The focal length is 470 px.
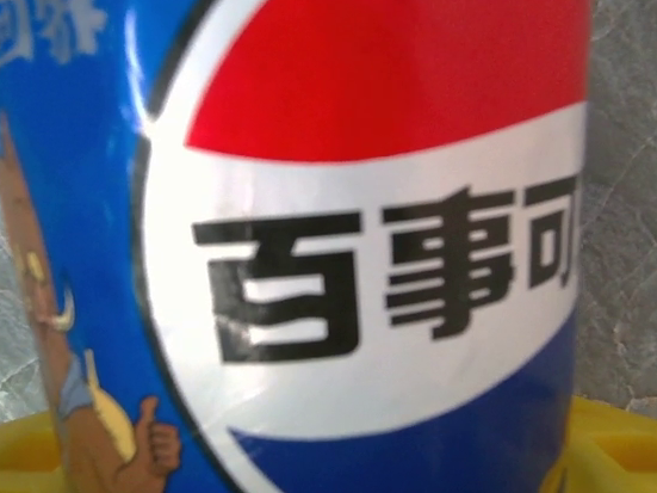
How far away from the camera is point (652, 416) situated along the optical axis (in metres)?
0.096

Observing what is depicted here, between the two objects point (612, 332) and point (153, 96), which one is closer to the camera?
point (153, 96)

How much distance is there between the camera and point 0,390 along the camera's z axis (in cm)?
10.0

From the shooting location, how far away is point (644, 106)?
0.262 feet

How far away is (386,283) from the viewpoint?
4.1cm

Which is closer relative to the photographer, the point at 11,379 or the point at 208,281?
the point at 208,281

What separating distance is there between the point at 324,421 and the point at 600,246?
2.77 inches

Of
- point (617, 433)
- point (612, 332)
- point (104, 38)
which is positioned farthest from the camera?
point (612, 332)

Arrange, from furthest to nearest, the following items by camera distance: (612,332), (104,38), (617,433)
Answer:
(612,332) > (617,433) > (104,38)

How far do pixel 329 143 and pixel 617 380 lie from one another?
0.089 metres

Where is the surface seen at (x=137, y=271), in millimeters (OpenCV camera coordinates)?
(-16, 2, 40)

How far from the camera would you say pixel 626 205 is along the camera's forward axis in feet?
0.278

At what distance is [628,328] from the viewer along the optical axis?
91 mm

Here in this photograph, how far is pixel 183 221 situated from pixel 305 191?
10 mm

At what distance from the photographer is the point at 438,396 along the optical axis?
0.044m

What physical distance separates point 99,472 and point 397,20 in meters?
0.052

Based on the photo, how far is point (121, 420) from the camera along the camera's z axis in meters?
0.044

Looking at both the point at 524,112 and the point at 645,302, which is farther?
the point at 645,302

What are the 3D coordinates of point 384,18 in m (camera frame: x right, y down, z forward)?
(0.005, -0.019, 0.037)

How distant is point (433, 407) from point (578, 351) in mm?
64

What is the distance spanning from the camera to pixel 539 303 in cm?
4.8

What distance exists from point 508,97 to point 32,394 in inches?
4.22

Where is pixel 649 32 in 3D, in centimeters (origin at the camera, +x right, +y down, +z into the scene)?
(5.5, -3.7, 7.7)
